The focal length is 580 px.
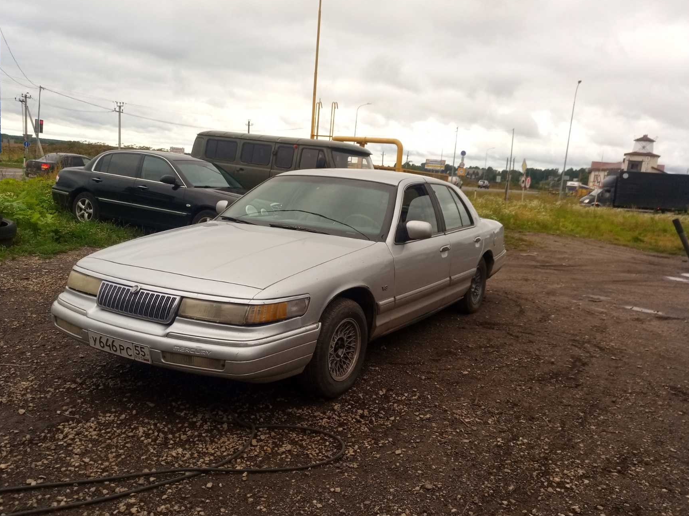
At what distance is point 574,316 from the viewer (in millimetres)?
6897

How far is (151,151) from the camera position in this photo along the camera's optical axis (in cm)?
988

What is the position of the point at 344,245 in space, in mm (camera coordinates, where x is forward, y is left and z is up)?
(4149, -2, 91)

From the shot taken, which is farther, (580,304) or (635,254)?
(635,254)

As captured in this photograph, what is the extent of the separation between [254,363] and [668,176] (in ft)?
120

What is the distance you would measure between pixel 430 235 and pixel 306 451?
207cm

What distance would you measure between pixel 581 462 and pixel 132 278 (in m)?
2.80

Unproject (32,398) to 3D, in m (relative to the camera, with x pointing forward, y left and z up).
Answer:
(3.54, 1.92, -0.87)

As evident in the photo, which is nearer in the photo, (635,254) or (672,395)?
(672,395)

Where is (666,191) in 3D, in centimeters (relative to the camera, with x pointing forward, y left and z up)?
(3382, -1861, 384)

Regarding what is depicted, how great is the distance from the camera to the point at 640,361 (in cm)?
531

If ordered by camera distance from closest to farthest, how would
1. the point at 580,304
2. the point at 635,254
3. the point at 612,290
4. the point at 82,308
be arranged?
the point at 82,308
the point at 580,304
the point at 612,290
the point at 635,254

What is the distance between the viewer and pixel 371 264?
4.07 m

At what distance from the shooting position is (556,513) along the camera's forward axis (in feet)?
9.14

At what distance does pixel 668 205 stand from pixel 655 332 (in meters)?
31.7

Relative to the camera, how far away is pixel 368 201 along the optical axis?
475cm

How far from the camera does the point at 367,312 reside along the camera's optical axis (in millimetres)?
4219

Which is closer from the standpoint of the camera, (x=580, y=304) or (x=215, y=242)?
(x=215, y=242)

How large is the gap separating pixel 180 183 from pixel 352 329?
626cm

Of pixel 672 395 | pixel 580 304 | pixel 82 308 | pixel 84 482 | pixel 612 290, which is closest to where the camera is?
pixel 84 482

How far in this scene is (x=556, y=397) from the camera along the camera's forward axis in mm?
4262

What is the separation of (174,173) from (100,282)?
20.6 ft

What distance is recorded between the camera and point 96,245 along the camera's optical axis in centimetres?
861
